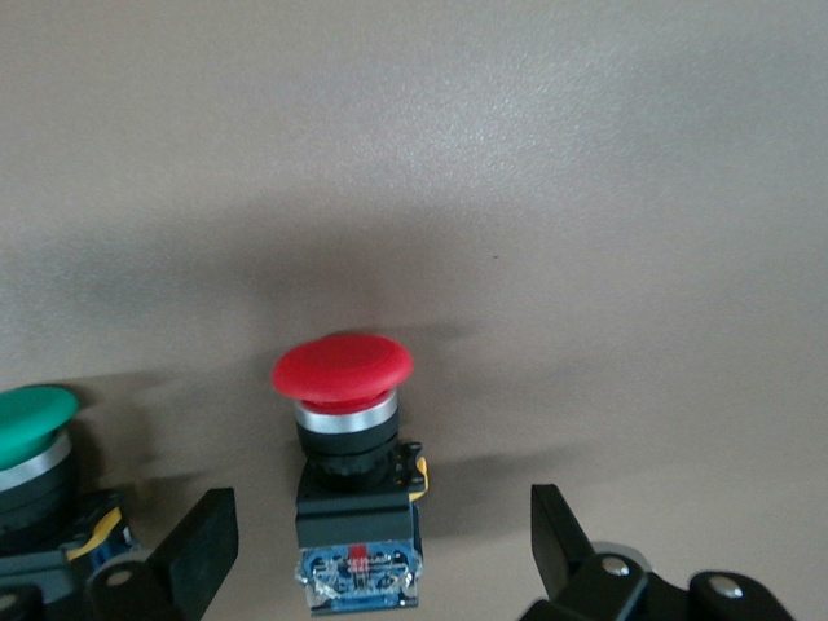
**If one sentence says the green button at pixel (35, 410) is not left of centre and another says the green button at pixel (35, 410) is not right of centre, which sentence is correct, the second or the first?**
the second

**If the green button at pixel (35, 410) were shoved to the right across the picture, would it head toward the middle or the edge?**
the middle

